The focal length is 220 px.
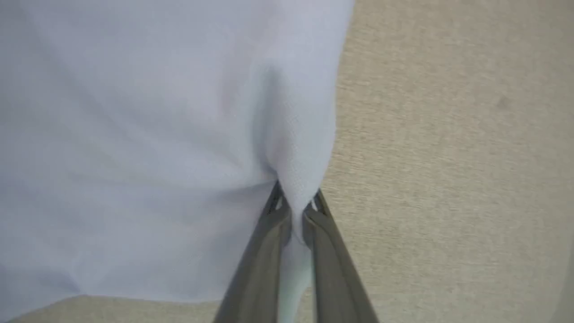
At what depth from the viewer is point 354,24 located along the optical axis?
14.1cm

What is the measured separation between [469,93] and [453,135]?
0.034 metres

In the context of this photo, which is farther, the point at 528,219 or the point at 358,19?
the point at 528,219

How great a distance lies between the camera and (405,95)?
0.478 ft

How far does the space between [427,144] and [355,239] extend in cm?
8.0

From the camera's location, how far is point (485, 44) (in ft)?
0.520

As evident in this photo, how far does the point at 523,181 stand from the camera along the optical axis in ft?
0.526

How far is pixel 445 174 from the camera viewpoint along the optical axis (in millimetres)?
150

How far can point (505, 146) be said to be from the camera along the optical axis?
0.158 meters

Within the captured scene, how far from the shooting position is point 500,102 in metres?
0.159

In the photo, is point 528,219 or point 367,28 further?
point 528,219

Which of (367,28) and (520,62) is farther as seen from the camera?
(520,62)

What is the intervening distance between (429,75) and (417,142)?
0.157 feet

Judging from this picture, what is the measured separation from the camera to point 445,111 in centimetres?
15.1

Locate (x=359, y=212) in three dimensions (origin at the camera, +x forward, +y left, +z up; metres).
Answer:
(0.140, -0.046, -0.034)

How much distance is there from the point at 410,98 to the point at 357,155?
0.177 feet

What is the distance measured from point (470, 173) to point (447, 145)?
2.7 cm

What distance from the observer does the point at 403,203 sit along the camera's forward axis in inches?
5.69

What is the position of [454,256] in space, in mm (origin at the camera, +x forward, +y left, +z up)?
(151, -117, -67)

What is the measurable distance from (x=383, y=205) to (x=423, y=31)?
12.3 cm

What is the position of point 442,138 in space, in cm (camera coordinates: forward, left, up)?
(15.0, -10.7, 1.5)
